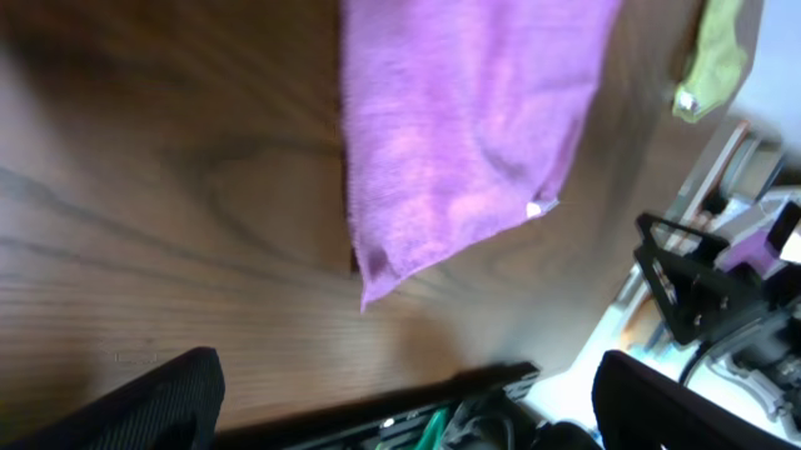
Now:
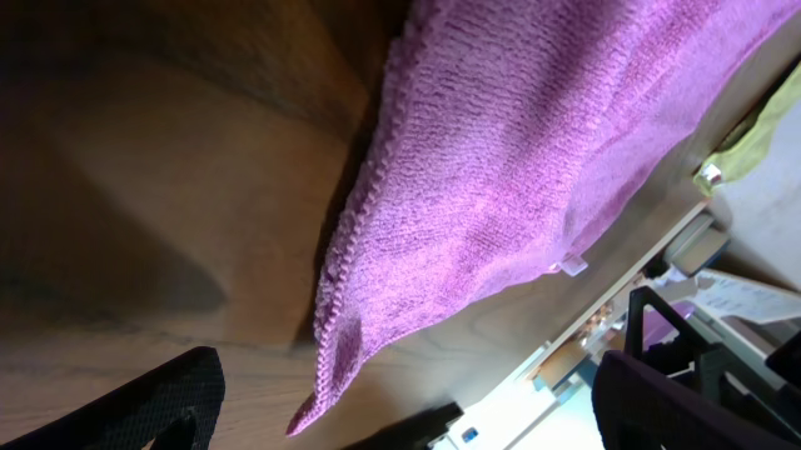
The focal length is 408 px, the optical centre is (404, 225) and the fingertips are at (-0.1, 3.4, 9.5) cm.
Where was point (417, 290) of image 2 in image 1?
[417, 232]
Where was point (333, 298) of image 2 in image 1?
[355, 235]
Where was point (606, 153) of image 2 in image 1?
[519, 120]
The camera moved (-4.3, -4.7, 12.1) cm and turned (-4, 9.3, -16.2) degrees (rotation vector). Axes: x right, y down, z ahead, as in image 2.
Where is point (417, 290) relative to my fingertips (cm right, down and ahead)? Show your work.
Match in image 1: (417, 232)
Lens distortion: small
With the camera's turn undone = (417, 232) rotated by (4, -9.3, 16.2) degrees = (353, 198)
Disparity in y = 198 - 290 = -92 px
Pixels from centre = 198 - 225 = -27 px
Depth = (focal length * move down - pixels from centre * move ahead) / disparity = (408 * (-4.7) - (-27) * 12.1) / (-92) = (-1917.6 - (-326.7)) / (-92) = -1590.9 / (-92) = 17.3 cm
Right of the camera = (x - centre x) * depth / focal length = (417 - 404) * 17.3 / 408 = 0.6 cm
Down from the camera = (y - centre y) * depth / focal length = (290 - 225) * 17.3 / 408 = 2.8 cm
Offset = (right, down, depth) - fingertips = (0.6, 2.8, 17.3) - (-0.1, 3.4, 9.5) = (0.7, -0.6, 7.8) cm
Is that point where the fingertips would close? no
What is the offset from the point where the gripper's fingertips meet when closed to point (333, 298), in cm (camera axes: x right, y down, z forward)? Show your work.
Match in image 1: (355, 235)
Lens distortion: small
With the camera's turn undone = (355, 235) rotated by (4, -9.3, 16.2) degrees = (290, 183)
Disparity in y = 183 - 298 = -115 px
Pixels from centre = 183 - 225 = -42 px
Depth = (focal length * move down - pixels from centre * move ahead) / disparity = (408 * (-4.7) - (-42) * 12.1) / (-115) = (-1917.6 - (-508.2)) / (-115) = -1409.4 / (-115) = 12.3 cm
Right of the camera = (x - centre x) * depth / focal length = (333 - 404) * 12.3 / 408 = -2.1 cm
Down from the camera = (y - centre y) * depth / focal length = (298 - 225) * 12.3 / 408 = 2.2 cm
Offset = (right, down, depth) - fingertips = (-2.1, 2.2, 12.3) - (-0.1, 3.4, 9.5) = (-2.0, -1.2, 2.8) cm
Is that point where the fingertips would close? no
